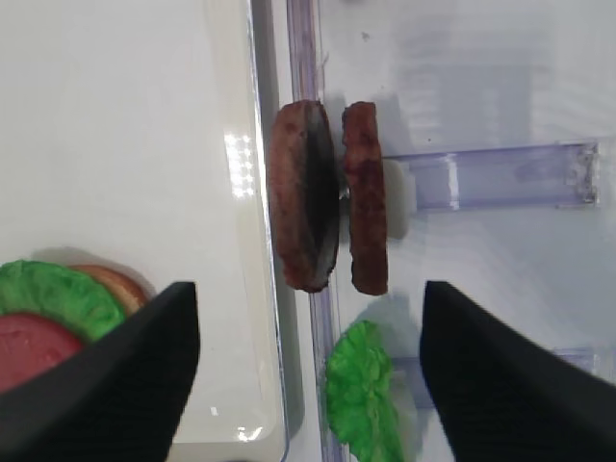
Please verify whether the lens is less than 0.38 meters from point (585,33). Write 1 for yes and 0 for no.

1

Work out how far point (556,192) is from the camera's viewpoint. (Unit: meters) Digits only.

0.270

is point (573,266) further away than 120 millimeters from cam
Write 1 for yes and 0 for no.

1

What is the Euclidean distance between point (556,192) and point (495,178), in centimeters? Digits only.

3.5

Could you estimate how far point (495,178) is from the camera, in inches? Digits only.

10.7

